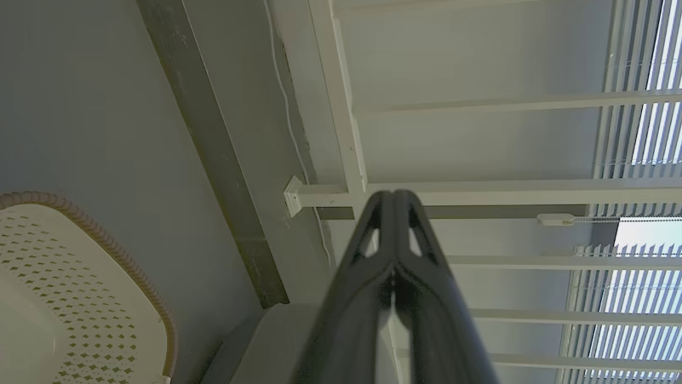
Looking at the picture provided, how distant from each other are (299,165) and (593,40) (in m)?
0.74

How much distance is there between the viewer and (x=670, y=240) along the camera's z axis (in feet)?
3.03

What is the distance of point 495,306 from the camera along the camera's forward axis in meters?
1.20

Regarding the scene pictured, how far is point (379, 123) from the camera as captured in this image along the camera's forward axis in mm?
1087

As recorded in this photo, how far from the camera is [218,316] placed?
0.84 meters

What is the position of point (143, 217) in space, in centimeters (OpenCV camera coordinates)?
(-29.9, 3.8, 65.7)

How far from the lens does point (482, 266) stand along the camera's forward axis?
1.00 m

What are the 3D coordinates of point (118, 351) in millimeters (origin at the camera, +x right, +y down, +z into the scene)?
(-257, 185, 504)

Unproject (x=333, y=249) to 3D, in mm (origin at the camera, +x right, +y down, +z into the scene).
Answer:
(-19, 175, 1295)

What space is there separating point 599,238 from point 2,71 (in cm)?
116.7

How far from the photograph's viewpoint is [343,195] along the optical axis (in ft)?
3.09

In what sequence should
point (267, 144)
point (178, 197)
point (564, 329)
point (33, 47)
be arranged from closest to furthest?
1. point (33, 47)
2. point (178, 197)
3. point (267, 144)
4. point (564, 329)

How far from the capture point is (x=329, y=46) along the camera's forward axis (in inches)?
29.40

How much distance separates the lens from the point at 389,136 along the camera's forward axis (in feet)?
3.64

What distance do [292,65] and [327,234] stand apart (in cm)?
48.7

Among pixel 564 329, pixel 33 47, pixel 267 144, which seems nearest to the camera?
pixel 33 47

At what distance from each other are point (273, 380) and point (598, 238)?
0.83 metres

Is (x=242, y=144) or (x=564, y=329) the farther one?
(x=564, y=329)

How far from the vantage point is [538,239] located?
108.7 cm

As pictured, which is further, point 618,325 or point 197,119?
point 618,325

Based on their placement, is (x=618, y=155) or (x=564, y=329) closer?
(x=618, y=155)

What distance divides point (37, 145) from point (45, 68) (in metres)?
0.09

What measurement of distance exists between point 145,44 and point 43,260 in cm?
36.9
